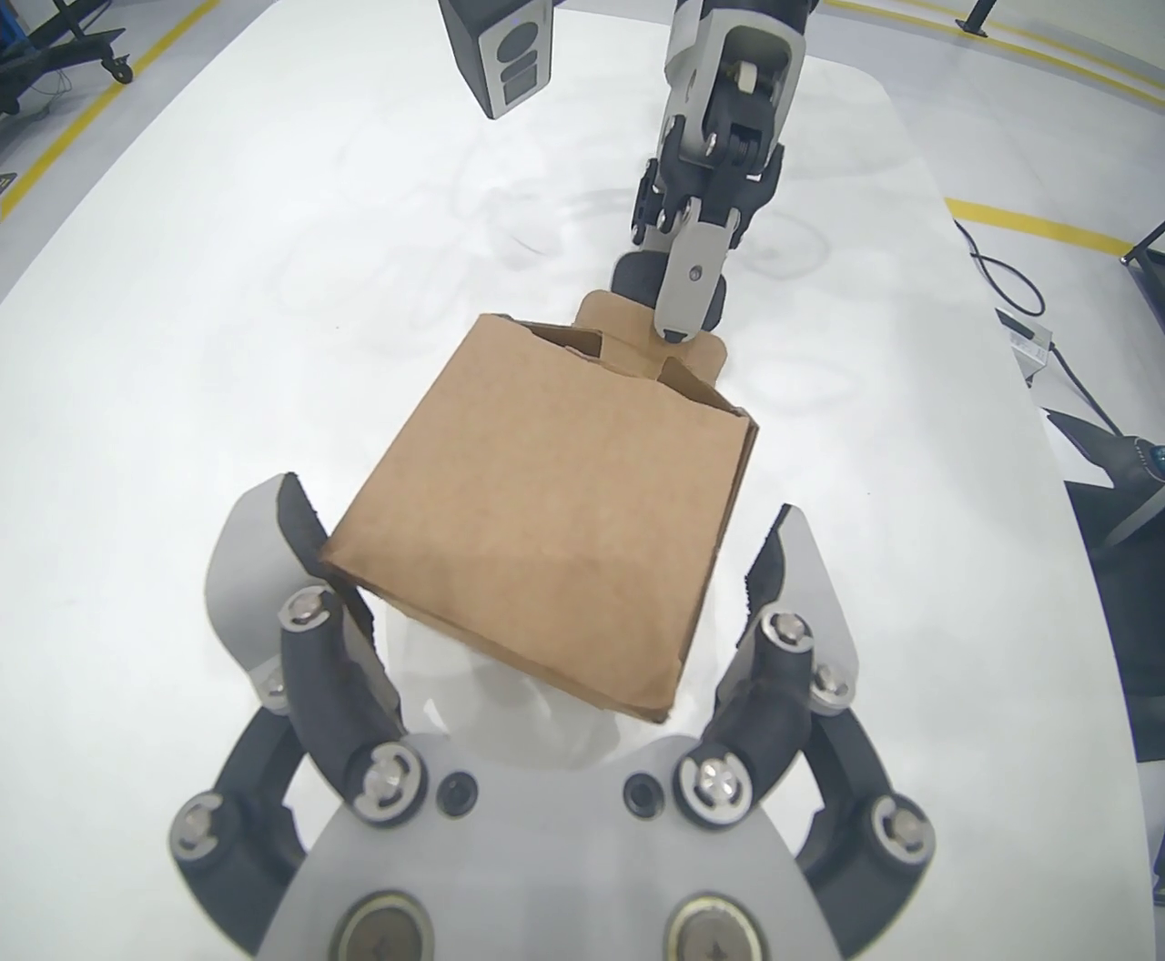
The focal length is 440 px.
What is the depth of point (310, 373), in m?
0.204
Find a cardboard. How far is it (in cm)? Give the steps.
Location: (548, 509)
Edge pixels: (416, 409), (718, 550)
Size in pixels = √((718 - 416)² + (550 - 409)²) = 333 px
Actual size ≈ 7.9 cm
Distance = focal length · actual size / size in pixels = 440 · 7.9 / 333 = 10.4 cm
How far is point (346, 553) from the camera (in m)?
0.090
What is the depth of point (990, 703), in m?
0.162
